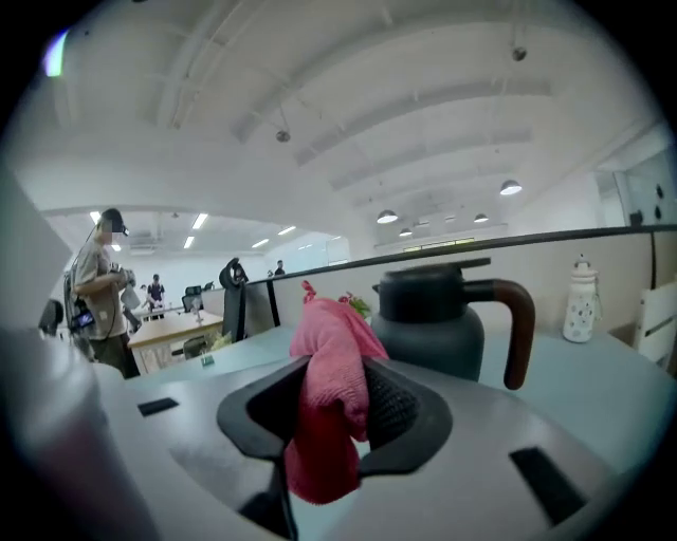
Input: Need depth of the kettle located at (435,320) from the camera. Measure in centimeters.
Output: 12.9 cm
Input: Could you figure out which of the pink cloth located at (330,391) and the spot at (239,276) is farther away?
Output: the spot at (239,276)
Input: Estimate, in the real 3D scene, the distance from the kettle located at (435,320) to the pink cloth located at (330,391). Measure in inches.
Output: 4.3 in
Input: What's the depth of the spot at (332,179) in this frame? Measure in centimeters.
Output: 406.1 cm
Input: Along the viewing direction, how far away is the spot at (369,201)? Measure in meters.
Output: 4.949 m
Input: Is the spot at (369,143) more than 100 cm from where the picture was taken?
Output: yes
